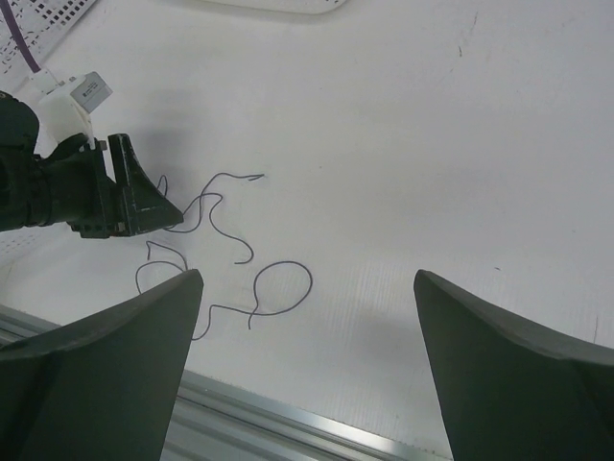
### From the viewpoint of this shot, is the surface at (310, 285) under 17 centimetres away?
no

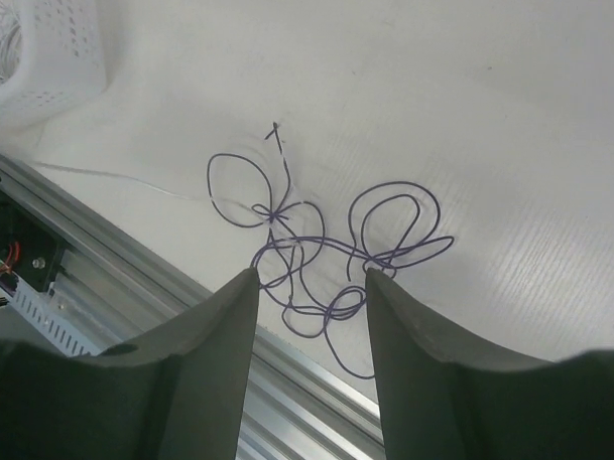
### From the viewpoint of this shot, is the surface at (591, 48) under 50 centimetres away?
yes

